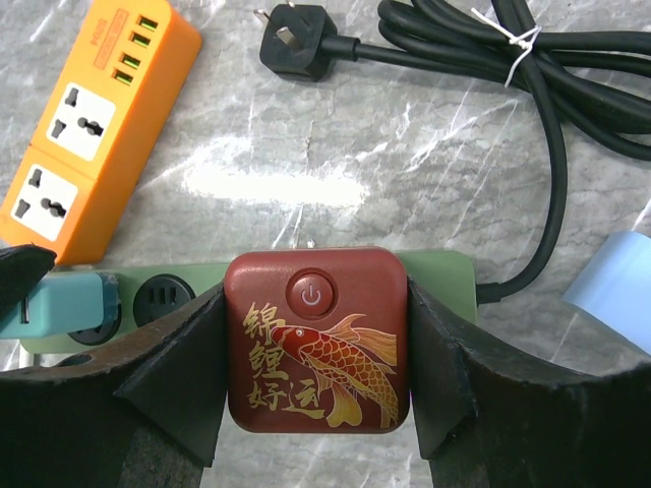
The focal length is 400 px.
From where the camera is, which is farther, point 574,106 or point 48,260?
point 574,106

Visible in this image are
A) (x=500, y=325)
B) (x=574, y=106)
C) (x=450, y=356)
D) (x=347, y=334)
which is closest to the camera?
(x=450, y=356)

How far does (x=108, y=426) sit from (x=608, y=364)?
22.4cm

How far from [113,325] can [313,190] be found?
0.421 feet

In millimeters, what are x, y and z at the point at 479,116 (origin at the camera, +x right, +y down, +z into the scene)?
(77, -66, 210)

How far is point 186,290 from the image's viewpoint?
0.670 feet

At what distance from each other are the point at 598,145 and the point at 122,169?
0.841 ft

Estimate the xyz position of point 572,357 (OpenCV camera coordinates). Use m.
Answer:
(0.123, 0.059, 0.203)

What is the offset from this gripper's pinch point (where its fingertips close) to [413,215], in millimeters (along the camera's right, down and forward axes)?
(49, -33, 67)

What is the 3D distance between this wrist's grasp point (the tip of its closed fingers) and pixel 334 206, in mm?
83

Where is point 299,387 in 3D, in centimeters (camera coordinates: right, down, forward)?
(-1.0, 4.3, 11.9)

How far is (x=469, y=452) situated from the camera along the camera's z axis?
0.243 feet

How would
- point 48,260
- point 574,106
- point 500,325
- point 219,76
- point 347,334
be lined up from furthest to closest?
point 219,76, point 500,325, point 574,106, point 48,260, point 347,334

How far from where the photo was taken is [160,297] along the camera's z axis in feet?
0.676

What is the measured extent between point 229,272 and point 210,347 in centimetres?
2.2

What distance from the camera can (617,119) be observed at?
0.178 metres

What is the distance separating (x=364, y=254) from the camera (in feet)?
0.396

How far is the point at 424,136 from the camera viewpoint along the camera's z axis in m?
0.215

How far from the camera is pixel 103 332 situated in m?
0.210

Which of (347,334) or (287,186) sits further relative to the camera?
(287,186)

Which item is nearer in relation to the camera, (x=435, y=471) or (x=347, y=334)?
(x=435, y=471)

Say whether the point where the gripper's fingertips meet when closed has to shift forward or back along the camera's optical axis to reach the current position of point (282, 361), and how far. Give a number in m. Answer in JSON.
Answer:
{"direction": "back", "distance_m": 0.030}

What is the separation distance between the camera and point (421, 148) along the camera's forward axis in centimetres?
21.5

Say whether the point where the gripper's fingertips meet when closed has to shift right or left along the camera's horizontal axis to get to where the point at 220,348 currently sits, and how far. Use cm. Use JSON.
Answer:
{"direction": "left", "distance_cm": 3.0}

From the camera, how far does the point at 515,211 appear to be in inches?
8.16

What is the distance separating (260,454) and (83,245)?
6.22 inches

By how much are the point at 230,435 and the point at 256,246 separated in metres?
0.112
